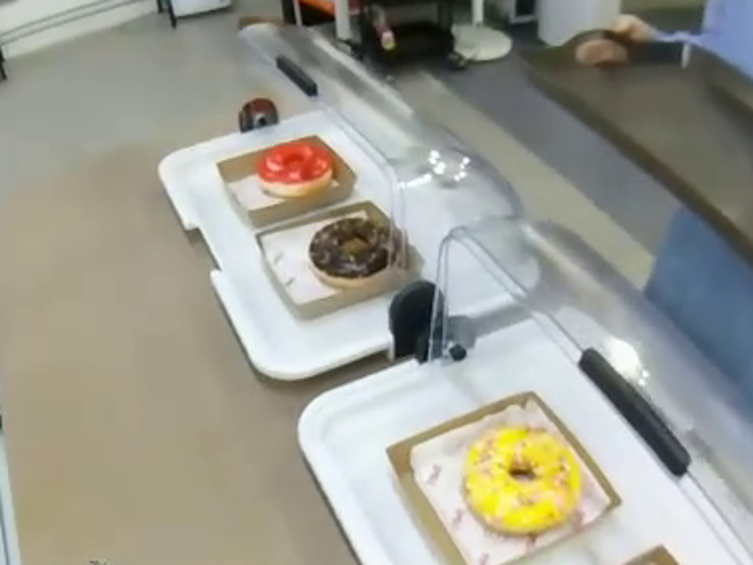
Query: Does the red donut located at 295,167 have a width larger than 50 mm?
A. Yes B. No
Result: A
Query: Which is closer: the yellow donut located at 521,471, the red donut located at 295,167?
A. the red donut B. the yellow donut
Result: B
